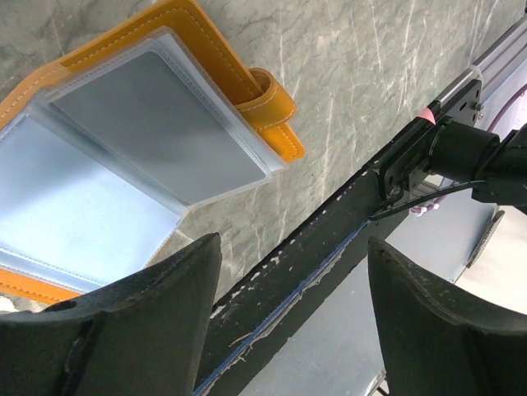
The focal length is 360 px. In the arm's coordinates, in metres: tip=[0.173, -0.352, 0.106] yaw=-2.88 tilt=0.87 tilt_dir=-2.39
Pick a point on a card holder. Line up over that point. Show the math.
Card holder: at (118, 142)
Spot straight below the gripper: (205, 188)
Offset right in the picture ≈ -0.034 m
Offset up in the picture ≈ 0.034 m
Picture right, in the arm's axes = (cos(yaw), sin(yaw)) = (cos(-2.88), sin(-2.88)) = (-0.966, -0.259)
Picture up, in the arm's axes = (-sin(yaw), cos(yaw)) = (0.259, -0.966)
Move = offset right × picture right + offset up × picture up = -0.034 × (-0.966, -0.259) + 0.034 × (0.259, -0.966) = (0.042, -0.024) m
Goal = tip + move = (0.173, -0.352) + (0.042, -0.024) = (0.215, -0.376) m
Length of the move = √(0.042² + (-0.024)²) = 0.048 m
Lined up to begin with (within 0.02 m)? 0.048 ≥ 0.02, so no
